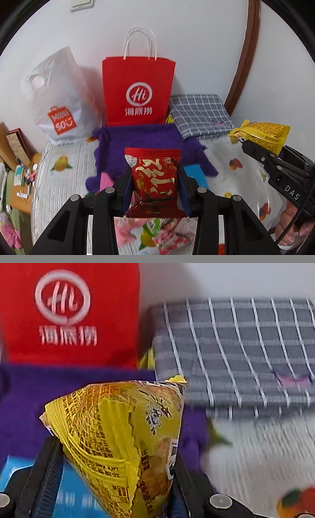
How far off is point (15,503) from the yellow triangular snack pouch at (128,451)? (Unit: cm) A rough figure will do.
4

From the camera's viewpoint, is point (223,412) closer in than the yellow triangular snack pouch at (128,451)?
no

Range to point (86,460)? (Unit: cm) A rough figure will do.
9

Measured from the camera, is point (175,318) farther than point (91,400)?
yes

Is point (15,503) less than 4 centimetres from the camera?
no

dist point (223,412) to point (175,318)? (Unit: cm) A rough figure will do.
19

